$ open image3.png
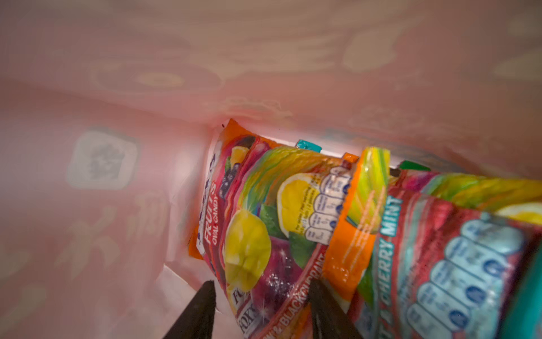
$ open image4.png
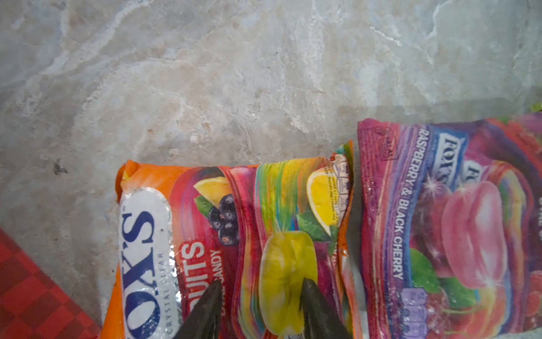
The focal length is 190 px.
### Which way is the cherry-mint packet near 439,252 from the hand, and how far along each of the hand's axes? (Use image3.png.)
7.0cm to the right, 3.3cm up and 0.8cm back from the fingertips.

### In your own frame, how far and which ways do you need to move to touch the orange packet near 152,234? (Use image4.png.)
5.2cm to the left, 2.4cm up and 1.2cm forward to get there.

